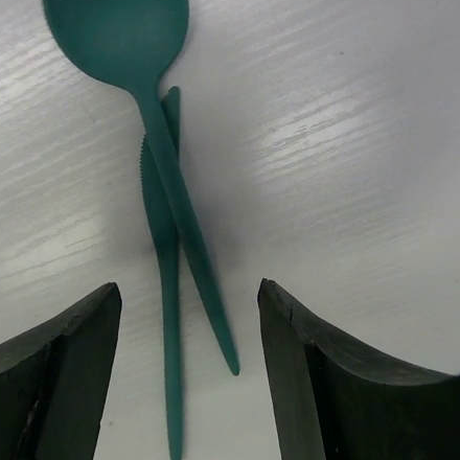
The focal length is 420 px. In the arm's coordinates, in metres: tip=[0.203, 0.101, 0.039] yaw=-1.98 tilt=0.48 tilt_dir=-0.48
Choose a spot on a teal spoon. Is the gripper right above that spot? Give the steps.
Teal spoon: at (121, 31)
Going straight down, the gripper lands at: (189, 265)
Error right in the picture ≈ -0.019 m
Error up in the picture ≈ 0.086 m
Picture right, in the arm's axes = (cos(yaw), sin(yaw)) = (cos(-1.98), sin(-1.98)) = (-0.398, -0.917)
Picture up, in the arm's axes = (-sin(yaw), cos(yaw)) = (0.917, -0.398)
Move = error right · picture right + error up · picture up = -0.019 · (-0.398, -0.917) + 0.086 · (0.917, -0.398) = (0.086, -0.017) m
Target = tip + move = (0.203, 0.101) + (0.086, -0.017) = (0.289, 0.084) m
Length of the move = √(0.086² + (-0.017)²) = 0.088 m
Lined up (within 0.02 m)? 0.088 ≥ 0.02, so no
